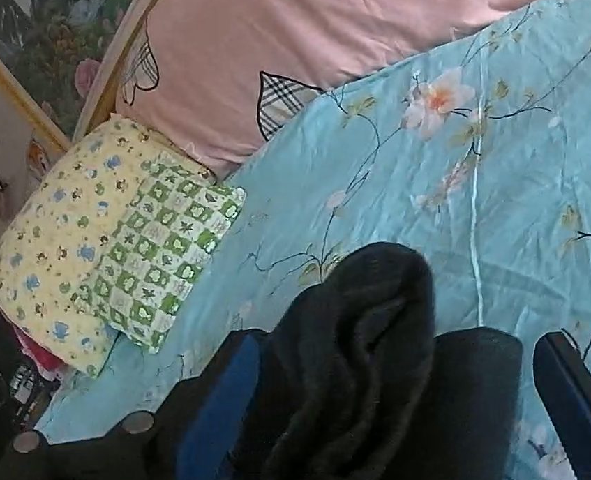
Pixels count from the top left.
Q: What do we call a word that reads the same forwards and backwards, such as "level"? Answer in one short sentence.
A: It is called a palindrome.
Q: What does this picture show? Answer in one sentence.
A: A bunched-up piece of dark fabric lies on a light blue floral sheet, with a yellow patterned pillow, a green and white checked one and some pink fabric behind it.
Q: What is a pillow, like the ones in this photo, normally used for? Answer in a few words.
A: Resting your head on
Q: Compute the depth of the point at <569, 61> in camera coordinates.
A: 0.297 metres
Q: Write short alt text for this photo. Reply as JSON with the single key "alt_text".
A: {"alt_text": "Dark fabric on a light blue floral sheet, with patterned pillows nearby"}
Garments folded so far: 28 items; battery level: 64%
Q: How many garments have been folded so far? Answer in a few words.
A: 28 items
